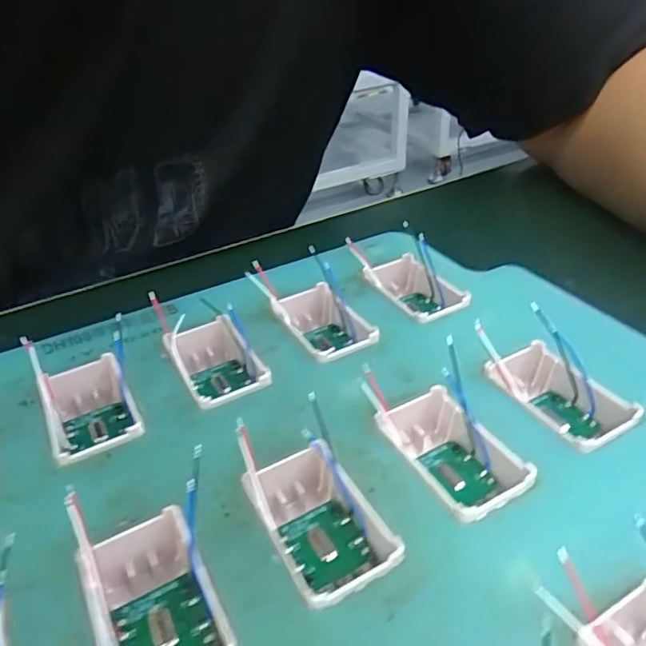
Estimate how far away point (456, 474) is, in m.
0.115
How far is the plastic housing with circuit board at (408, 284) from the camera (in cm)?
17.3
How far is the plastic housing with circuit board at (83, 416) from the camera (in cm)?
13.7
